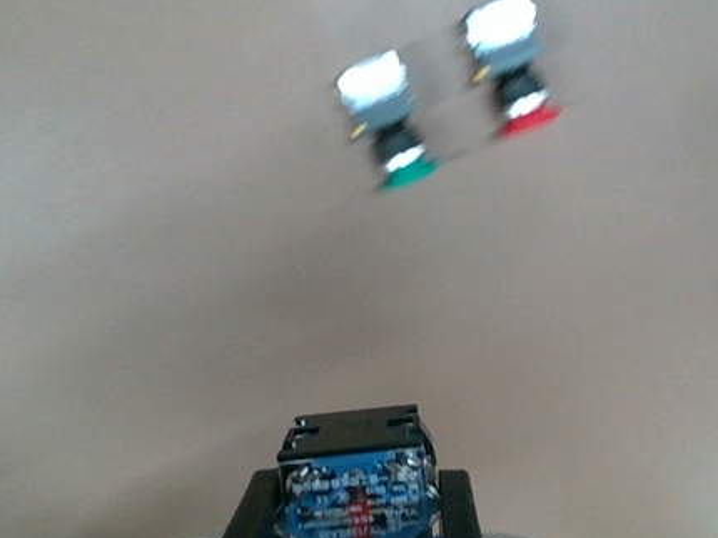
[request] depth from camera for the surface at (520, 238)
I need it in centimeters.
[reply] The depth is 43.5 cm.
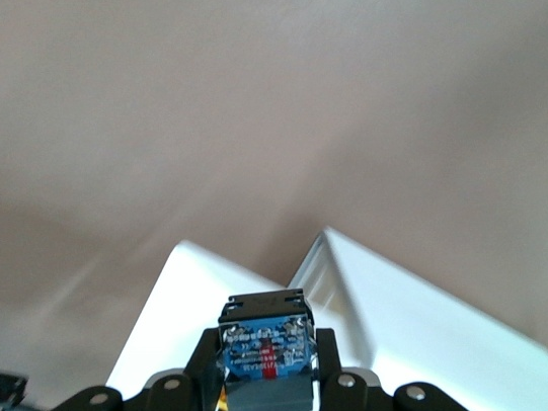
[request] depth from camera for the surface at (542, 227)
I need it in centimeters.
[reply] The depth is 48.0 cm.
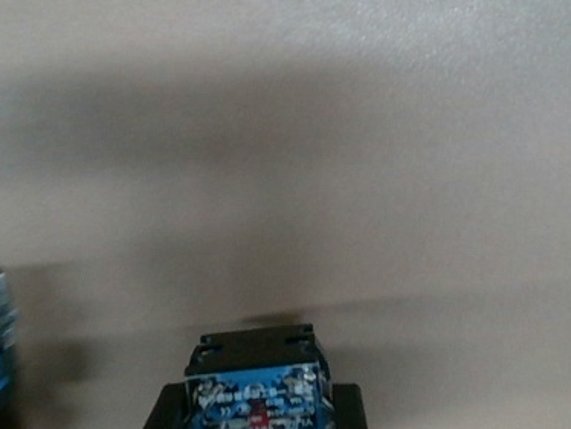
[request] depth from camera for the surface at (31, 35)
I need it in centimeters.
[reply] The depth is 16.1 cm.
